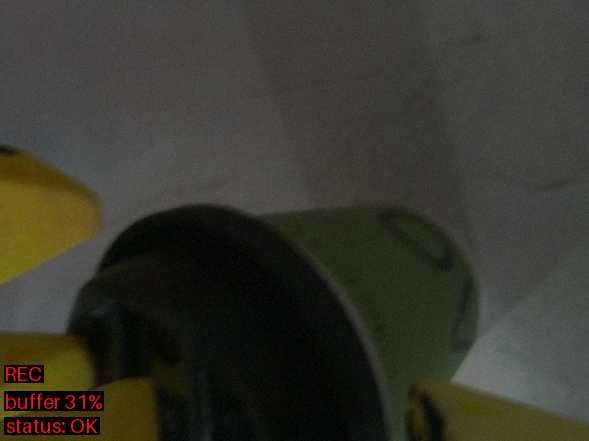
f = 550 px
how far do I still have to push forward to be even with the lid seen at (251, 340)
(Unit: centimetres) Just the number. 0.8
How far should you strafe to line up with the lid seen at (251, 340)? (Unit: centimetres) 0.5 to the left
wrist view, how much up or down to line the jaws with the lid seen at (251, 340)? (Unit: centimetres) 0.8 up
